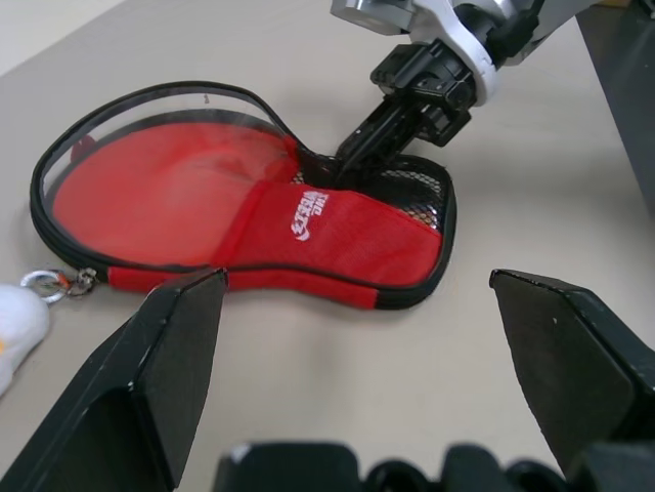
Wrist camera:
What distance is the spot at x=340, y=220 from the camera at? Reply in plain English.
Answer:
In camera coordinates, the spot at x=340, y=220 has a depth of 23.5 cm.
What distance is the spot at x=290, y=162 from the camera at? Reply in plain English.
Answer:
In camera coordinates, the spot at x=290, y=162 has a depth of 28.6 cm.
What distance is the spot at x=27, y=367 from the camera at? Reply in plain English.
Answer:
In camera coordinates, the spot at x=27, y=367 has a depth of 19.8 cm.
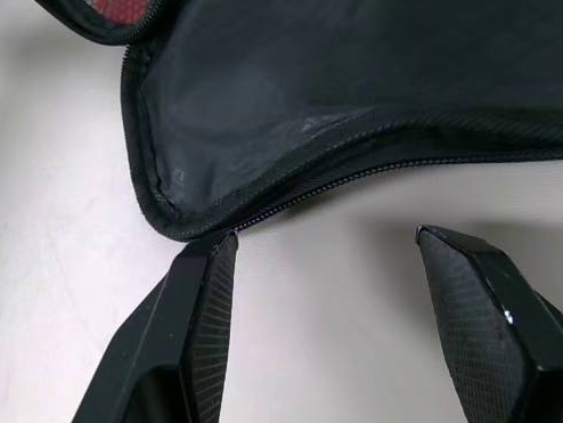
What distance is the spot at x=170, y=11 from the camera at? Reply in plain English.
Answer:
In camera coordinates, the spot at x=170, y=11 has a depth of 18.2 cm.
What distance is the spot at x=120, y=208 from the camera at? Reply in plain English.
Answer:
In camera coordinates, the spot at x=120, y=208 has a depth of 17.4 cm.
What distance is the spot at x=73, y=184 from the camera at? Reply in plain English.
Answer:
In camera coordinates, the spot at x=73, y=184 has a depth of 18.7 cm.
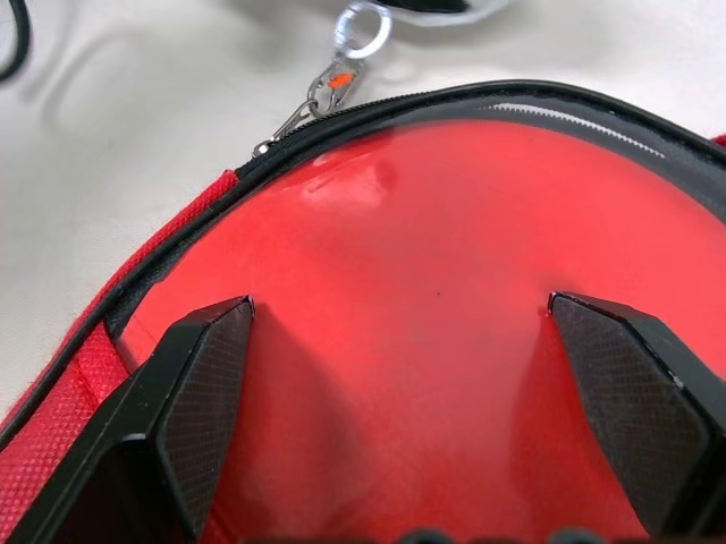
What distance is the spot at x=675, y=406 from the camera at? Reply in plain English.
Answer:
In camera coordinates, the spot at x=675, y=406 has a depth of 6.2 cm.
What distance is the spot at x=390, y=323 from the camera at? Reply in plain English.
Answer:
In camera coordinates, the spot at x=390, y=323 has a depth of 10.2 cm.
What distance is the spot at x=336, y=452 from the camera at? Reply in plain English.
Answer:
In camera coordinates, the spot at x=336, y=452 has a depth of 9.0 cm.
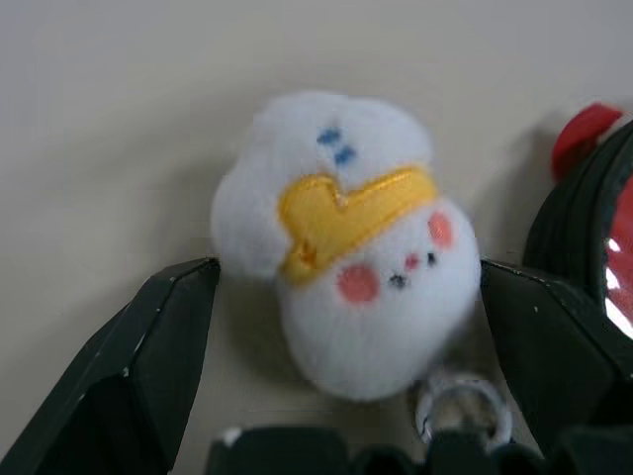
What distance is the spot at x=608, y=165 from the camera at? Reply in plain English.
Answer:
In camera coordinates, the spot at x=608, y=165 has a depth of 10.4 cm.
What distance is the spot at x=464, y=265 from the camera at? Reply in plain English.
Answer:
In camera coordinates, the spot at x=464, y=265 has a depth of 8.4 cm.
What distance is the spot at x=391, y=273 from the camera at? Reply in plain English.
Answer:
In camera coordinates, the spot at x=391, y=273 has a depth of 7.8 cm.
